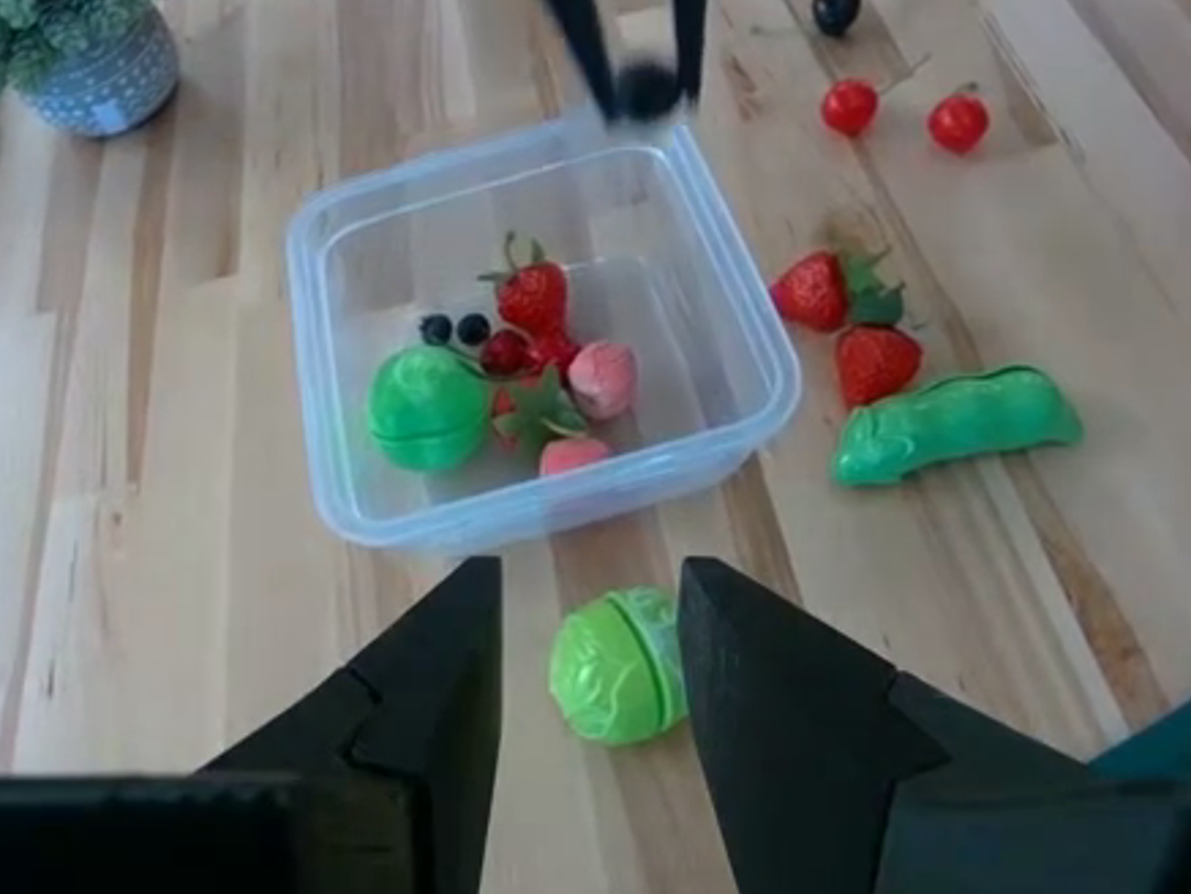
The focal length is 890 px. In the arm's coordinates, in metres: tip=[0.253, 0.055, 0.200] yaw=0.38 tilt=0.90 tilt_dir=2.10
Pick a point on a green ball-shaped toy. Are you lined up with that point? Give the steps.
Green ball-shaped toy: at (426, 396)
Going straight down, the gripper lands at: (680, 841)
Offset right in the picture ~ -0.082 m
Offset up in the picture ~ 0.153 m
Picture right, in the arm's axes = (cos(yaw), sin(yaw)) = (cos(0.38), sin(0.38)) = (0.929, 0.371)
Picture up, in the arm's axes = (-sin(yaw), cos(yaw)) = (-0.371, 0.929)
Move = offset right * picture right + offset up * picture up = -0.082 * (0.929, 0.371) + 0.153 * (-0.371, 0.929) = (-0.133, 0.112) m
New position = tip + move = (0.253, 0.055) + (-0.133, 0.112) = (0.120, 0.167) m
Distance to move = sqrt((-0.133)**2 + 0.112**2) = 0.174 m
Lined up (within 0.02 m)? 0.174 >= 0.02, so no
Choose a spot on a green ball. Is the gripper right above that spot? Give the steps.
Green ball: at (614, 650)
Going straight down, the gripper lands at: (680, 841)
Offset right in the picture ~ -0.016 m
Offset up in the picture ~ 0.055 m
Picture right, in the arm's axes = (cos(yaw), sin(yaw)) = (cos(0.38), sin(0.38)) = (0.929, 0.371)
Picture up, in the arm's axes = (-sin(yaw), cos(yaw)) = (-0.371, 0.929)
Move = offset right * picture right + offset up * picture up = -0.016 * (0.929, 0.371) + 0.055 * (-0.371, 0.929) = (-0.035, 0.045) m
New position = tip + move = (0.253, 0.055) + (-0.035, 0.045) = (0.218, 0.100) m
Distance to move = sqrt((-0.035)**2 + 0.045**2) = 0.057 m
Lined up (within 0.02 m)? 0.057 >= 0.02, so no
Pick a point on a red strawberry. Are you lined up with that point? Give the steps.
Red strawberry: at (876, 347)
Going straight down, the gripper lands at: (680, 841)
Offset right in the picture ~ 0.091 m
Offset up in the picture ~ 0.171 m
Picture right, in the arm's axes = (cos(yaw), sin(yaw)) = (cos(0.38), sin(0.38)) = (0.929, 0.371)
Picture up, in the arm's axes = (-sin(yaw), cos(yaw)) = (-0.371, 0.929)
Move = offset right * picture right + offset up * picture up = 0.091 * (0.929, 0.371) + 0.171 * (-0.371, 0.929) = (0.021, 0.193) m
New position = tip + move = (0.253, 0.055) + (0.021, 0.193) = (0.274, 0.248) m
Distance to move = sqrt(0.021**2 + 0.193**2) = 0.194 m
Lined up (within 0.02 m)? 0.194 >= 0.02, so no
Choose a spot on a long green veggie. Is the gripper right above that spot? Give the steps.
Long green veggie: at (985, 412)
Going straight down, the gripper lands at: (680, 841)
Offset right in the picture ~ 0.124 m
Offset up in the picture ~ 0.140 m
Picture right, in the arm's axes = (cos(yaw), sin(yaw)) = (cos(0.38), sin(0.38)) = (0.929, 0.371)
Picture up, in the arm's axes = (-sin(yaw), cos(yaw)) = (-0.371, 0.929)
Move = offset right * picture right + offset up * picture up = 0.124 * (0.929, 0.371) + 0.140 * (-0.371, 0.929) = (0.063, 0.176) m
New position = tip + move = (0.253, 0.055) + (0.063, 0.176) = (0.316, 0.231) m
Distance to move = sqrt(0.063**2 + 0.176**2) = 0.187 m
Lined up (within 0.02 m)? 0.187 >= 0.02, so no
